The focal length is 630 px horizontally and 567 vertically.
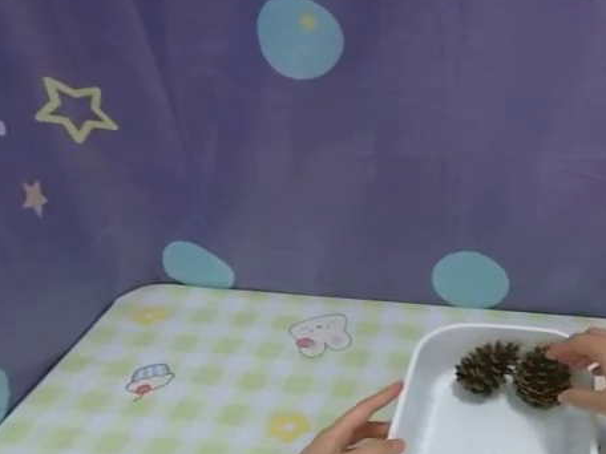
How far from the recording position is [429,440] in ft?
1.754

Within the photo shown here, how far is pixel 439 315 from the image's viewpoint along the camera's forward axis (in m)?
0.696

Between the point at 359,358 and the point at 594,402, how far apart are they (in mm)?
286

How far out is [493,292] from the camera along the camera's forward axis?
66.3 cm

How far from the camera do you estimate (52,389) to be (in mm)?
683

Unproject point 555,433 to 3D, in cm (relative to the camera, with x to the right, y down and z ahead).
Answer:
(21.7, 20.3, 51.2)

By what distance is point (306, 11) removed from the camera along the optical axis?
539 millimetres

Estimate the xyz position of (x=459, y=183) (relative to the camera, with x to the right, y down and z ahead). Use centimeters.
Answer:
(14.9, -4.9, 61.2)

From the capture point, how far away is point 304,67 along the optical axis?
0.580m

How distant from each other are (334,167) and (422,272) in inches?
6.02

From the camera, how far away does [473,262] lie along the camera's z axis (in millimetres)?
649

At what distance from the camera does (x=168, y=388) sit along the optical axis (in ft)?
2.153

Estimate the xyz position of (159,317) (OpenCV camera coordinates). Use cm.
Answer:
(-15.3, 11.2, 75.7)

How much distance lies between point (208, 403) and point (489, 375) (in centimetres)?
26.8

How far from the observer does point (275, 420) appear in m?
0.593
